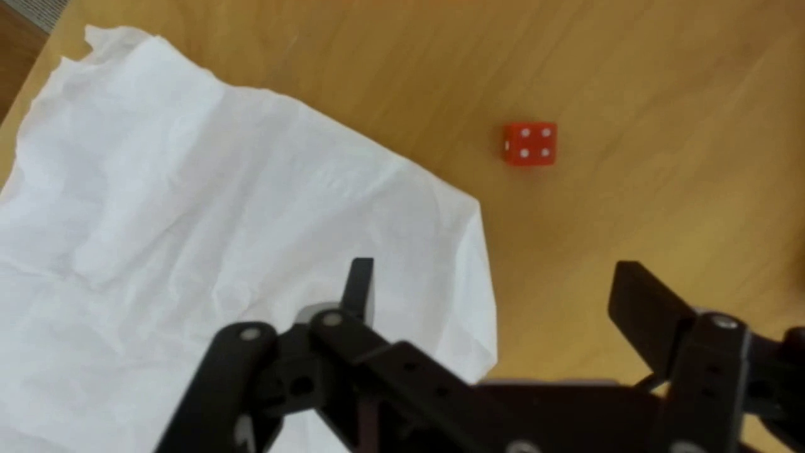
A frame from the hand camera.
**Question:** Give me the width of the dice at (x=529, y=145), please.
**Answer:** 1.8 centimeters

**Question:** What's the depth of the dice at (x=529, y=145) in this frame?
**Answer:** 16.5 centimeters

